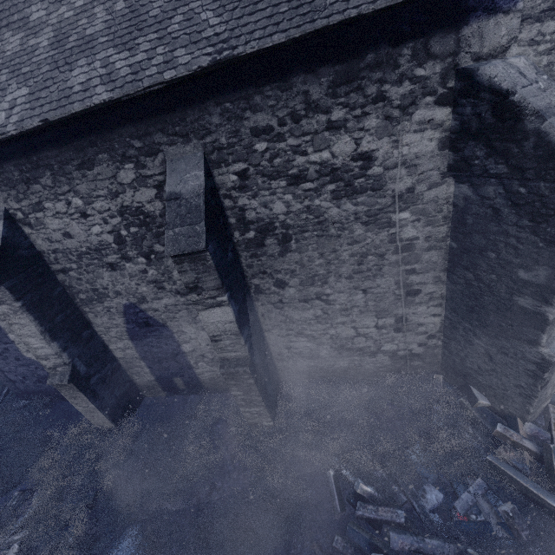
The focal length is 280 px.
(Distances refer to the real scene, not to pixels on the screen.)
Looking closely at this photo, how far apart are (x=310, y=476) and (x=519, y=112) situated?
21.7 feet

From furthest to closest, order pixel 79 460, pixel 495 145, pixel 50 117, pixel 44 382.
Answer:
pixel 44 382 > pixel 79 460 > pixel 50 117 > pixel 495 145

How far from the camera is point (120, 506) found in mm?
5625

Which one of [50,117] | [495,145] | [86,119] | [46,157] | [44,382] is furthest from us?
[44,382]

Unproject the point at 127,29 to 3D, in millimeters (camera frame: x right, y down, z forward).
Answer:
(-2086, -3433, 3848)

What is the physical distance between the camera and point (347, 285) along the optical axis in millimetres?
5438

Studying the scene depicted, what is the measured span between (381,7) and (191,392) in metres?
8.68

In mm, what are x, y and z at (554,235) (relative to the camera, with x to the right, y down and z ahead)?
(3356, -509, 3361)

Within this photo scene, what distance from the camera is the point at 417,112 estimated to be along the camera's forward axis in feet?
12.6

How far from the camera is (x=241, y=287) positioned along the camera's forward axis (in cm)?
535

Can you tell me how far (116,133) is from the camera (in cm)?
446

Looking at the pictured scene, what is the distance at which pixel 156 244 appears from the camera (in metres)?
5.46

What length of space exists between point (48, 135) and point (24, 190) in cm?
132

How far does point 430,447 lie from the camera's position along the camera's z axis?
5152mm

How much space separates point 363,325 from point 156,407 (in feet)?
20.5

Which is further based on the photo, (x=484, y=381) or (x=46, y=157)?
(x=484, y=381)

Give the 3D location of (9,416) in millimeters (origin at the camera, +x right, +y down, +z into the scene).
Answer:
(-8508, 4412, 8797)

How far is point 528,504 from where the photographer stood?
4355mm

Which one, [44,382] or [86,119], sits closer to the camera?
[86,119]

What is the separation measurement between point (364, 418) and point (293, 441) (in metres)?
1.55

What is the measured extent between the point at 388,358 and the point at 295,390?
2.34 m

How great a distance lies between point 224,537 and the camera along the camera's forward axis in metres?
4.67
